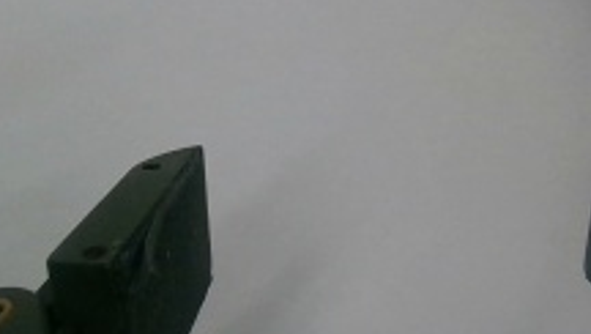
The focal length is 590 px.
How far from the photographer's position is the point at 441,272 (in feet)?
0.58

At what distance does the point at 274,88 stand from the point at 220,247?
0.06 meters

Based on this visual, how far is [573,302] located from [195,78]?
141mm

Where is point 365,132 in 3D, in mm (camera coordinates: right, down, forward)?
(24, -11, 198)

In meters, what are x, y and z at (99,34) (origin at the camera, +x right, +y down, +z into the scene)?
(-0.061, -0.042, 0.192)

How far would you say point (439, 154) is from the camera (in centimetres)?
20.1

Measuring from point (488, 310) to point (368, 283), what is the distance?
0.04m

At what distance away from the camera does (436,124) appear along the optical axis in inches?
8.21

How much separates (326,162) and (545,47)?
12.6 centimetres

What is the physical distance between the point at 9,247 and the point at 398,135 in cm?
12.1

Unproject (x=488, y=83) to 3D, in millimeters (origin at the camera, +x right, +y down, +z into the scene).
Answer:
(75, -32, 227)

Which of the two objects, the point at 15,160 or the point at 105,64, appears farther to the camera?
the point at 105,64

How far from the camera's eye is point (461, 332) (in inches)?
6.60

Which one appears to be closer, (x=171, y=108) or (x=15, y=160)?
(x=15, y=160)

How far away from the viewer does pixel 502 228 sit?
0.628 feet

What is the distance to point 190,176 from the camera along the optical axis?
95 millimetres

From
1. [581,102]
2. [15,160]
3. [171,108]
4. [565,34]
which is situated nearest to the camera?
[15,160]

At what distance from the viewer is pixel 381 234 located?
0.18 meters

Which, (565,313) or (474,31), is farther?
(474,31)

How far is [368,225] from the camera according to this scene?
179 mm

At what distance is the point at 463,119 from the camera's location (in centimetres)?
21.3

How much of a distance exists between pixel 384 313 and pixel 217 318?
47 millimetres

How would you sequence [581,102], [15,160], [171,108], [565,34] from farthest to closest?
[565,34] > [581,102] > [171,108] > [15,160]
